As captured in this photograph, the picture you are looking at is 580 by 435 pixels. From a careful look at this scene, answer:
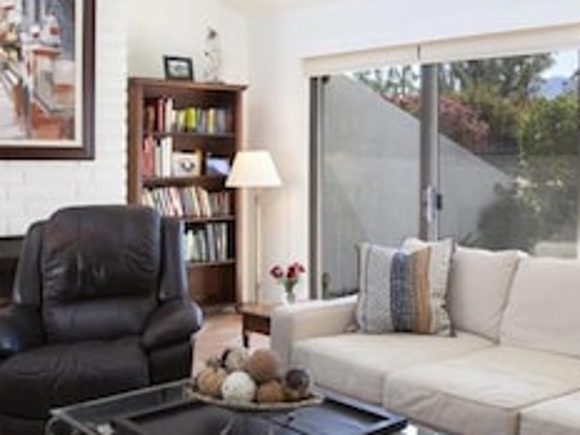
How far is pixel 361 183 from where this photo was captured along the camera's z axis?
220 inches

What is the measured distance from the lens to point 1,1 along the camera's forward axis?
176 inches

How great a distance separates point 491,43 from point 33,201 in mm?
2743

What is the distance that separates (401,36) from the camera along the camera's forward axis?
4.85 metres

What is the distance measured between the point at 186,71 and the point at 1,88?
57.9 inches

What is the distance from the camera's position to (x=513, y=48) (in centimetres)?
423

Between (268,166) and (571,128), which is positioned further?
(268,166)

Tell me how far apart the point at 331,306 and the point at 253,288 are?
2.39 m

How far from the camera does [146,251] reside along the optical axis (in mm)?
3724

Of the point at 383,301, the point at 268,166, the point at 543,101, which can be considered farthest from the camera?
the point at 268,166

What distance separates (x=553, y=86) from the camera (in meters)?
4.21

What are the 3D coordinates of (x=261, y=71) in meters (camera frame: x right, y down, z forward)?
(-0.20, -1.13, 6.05)

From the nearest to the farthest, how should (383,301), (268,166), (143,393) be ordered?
(143,393), (383,301), (268,166)

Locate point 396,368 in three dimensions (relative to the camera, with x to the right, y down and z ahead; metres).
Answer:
(0.42, 0.58, 3.06)

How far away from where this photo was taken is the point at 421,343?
11.1ft

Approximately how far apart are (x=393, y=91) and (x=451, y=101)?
489 millimetres

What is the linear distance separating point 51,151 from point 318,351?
2158 millimetres

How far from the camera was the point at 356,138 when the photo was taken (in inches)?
220

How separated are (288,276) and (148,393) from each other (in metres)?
1.71

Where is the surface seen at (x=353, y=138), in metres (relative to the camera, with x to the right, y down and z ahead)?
(0.47, -0.57, 5.61)

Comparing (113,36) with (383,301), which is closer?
(383,301)

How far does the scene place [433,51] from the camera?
472 cm

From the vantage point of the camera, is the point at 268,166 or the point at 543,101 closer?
the point at 543,101
